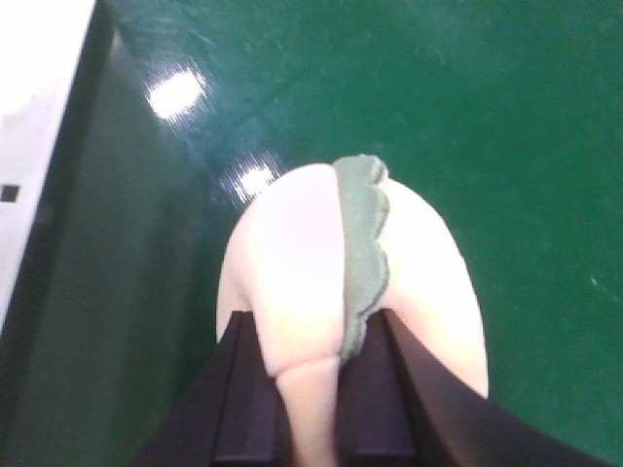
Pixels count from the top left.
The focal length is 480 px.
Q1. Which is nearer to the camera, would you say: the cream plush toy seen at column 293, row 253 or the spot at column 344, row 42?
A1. The cream plush toy seen at column 293, row 253 is closest.

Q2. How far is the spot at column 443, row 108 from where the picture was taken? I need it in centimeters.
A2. Looks like 18.9 centimeters.

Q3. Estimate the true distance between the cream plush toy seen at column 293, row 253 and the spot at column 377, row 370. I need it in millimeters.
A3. Around 28 millimeters.

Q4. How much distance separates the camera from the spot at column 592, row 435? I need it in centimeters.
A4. I'd estimate 15.4 centimeters.

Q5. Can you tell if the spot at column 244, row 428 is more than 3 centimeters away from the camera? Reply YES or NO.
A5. YES

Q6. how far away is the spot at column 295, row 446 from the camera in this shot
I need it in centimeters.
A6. Estimated at 8.7 centimeters.

